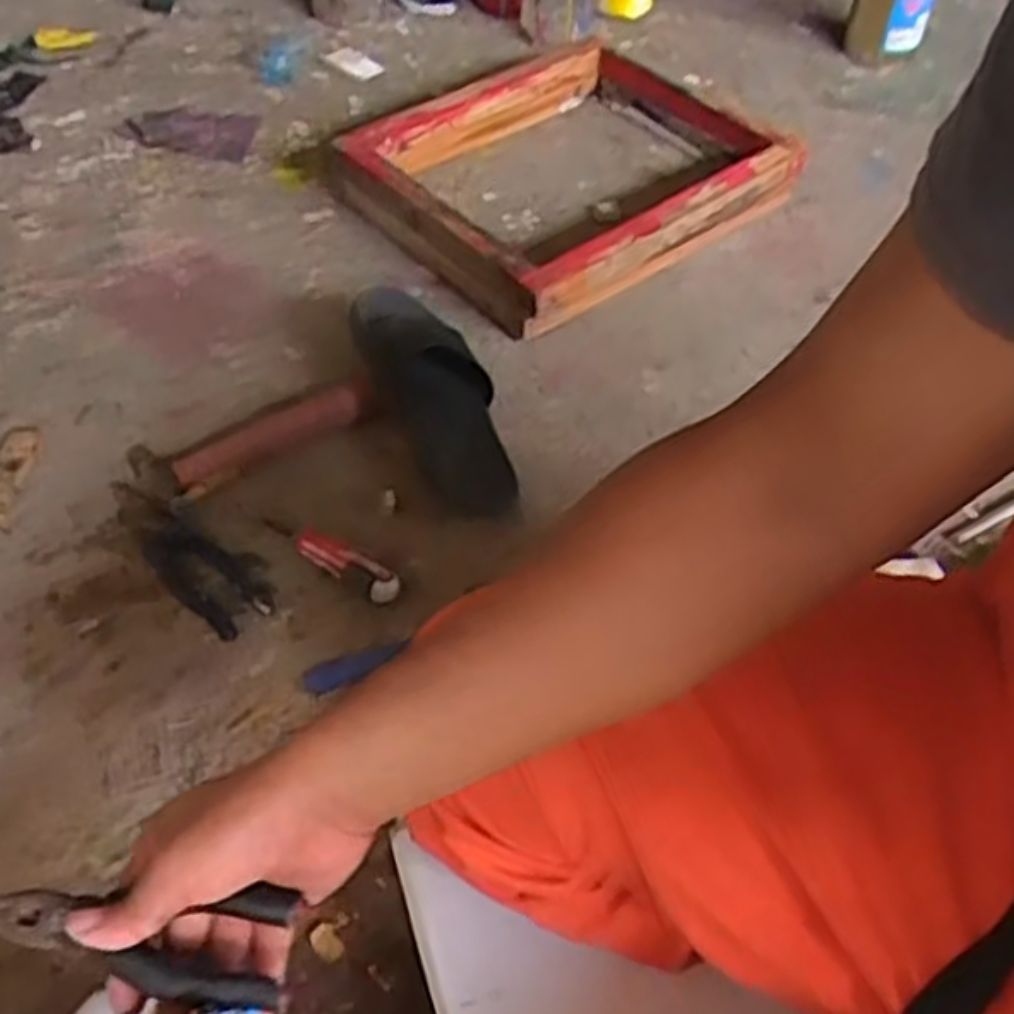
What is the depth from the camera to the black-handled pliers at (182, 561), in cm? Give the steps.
Edge pixels: (115, 481), (268, 615)
True span across the line of sight ≈ 17.9 cm
Span in pixels = √((268 - 115)² + (615 - 481)²) = 203 px
Focal length ≈ 1070 px
Depth = focal length · true span / span in pixels = 1070 · 17.9 / 203 = 94.3 cm
